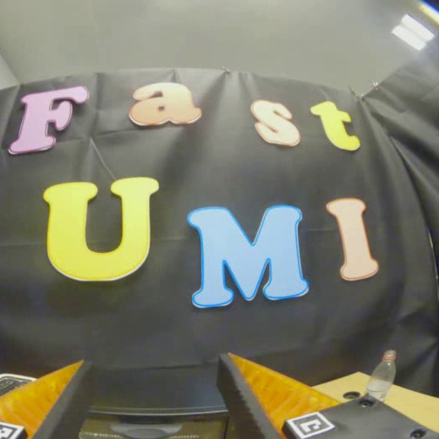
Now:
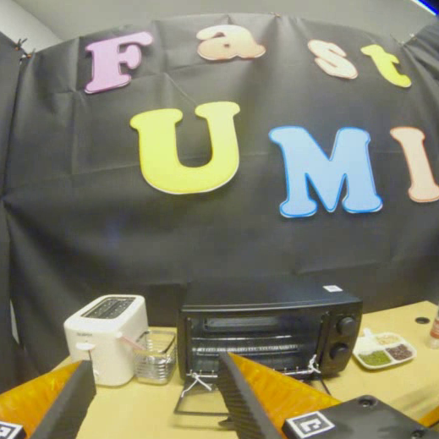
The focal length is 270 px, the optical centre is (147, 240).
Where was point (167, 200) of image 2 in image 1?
[72, 284]
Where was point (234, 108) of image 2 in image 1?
[153, 186]
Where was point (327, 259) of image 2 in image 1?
[243, 347]
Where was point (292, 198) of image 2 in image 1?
[206, 287]
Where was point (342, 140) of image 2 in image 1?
[269, 221]
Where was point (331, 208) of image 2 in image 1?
[249, 296]
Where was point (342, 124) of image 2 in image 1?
[273, 201]
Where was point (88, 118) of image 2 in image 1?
[5, 183]
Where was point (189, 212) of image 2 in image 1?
[95, 299]
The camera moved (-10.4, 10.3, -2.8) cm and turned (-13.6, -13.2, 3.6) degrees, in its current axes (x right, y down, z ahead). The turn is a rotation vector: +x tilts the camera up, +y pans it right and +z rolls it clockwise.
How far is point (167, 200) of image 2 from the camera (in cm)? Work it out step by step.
In image 1: (72, 284)
Lens distortion: too large to triangulate
Estimated depth ~ 82.9 cm
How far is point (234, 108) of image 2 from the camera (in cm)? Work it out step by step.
In image 1: (153, 186)
Lens distortion: too large to triangulate
Estimated depth ~ 76.1 cm
